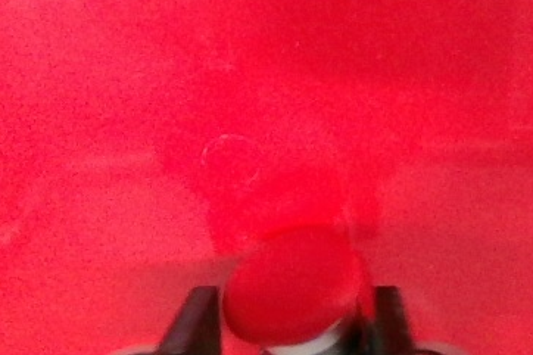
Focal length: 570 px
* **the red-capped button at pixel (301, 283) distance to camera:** 0.149 metres
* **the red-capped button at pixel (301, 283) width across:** 0.037 metres
